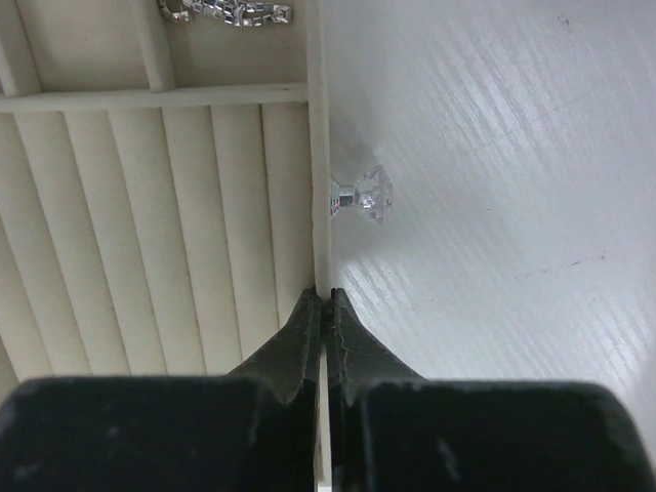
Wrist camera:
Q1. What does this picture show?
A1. A dark gripper reaches down over the edge of a cream-lined jewelry tray with padded rolls, a sparkly piece of jewelry in a compartment and a clear faceted knob on its side, next to a pale, scuffed surface.

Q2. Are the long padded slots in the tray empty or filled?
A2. Empty, as far as visible

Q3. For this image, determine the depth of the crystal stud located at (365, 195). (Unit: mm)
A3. 151

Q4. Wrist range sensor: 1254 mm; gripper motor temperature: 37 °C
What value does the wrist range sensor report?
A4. 1254 mm

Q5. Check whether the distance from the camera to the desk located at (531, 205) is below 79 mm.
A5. No.

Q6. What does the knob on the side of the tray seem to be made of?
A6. It seems to be made of clear glass, crystal or plastic with a shiny metal base.

